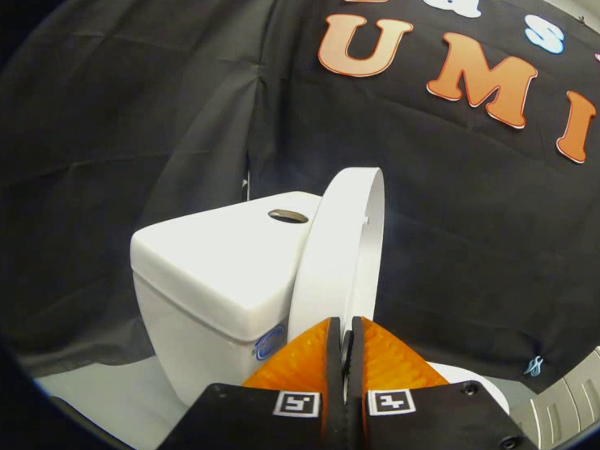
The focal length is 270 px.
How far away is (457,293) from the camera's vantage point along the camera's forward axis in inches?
37.94

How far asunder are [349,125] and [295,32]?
627 millimetres

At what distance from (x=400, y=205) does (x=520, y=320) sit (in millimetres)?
899

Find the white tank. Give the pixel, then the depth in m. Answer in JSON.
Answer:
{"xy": [217, 269], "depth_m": 0.191}

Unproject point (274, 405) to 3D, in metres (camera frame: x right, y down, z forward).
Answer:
(-0.012, 0.067, 0.067)

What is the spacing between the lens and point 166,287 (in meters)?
0.20

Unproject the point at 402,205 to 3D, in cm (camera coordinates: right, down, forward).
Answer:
(39.6, -8.8, 96.9)

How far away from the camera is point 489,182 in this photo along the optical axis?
80.1cm

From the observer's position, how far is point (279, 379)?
0.09m

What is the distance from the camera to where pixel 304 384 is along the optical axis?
87mm

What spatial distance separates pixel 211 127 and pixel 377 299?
3.575ft

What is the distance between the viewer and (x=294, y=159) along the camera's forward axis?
43.67 inches

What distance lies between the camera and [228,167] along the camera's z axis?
3.500 feet

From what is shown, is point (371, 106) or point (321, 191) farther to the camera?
point (321, 191)

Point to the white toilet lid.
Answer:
(338,254)

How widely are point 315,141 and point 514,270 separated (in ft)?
3.49

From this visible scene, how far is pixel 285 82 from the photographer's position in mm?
1024

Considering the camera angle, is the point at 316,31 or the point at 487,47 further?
the point at 316,31

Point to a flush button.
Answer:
(288, 216)

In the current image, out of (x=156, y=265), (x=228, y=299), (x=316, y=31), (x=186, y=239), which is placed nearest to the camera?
(x=228, y=299)
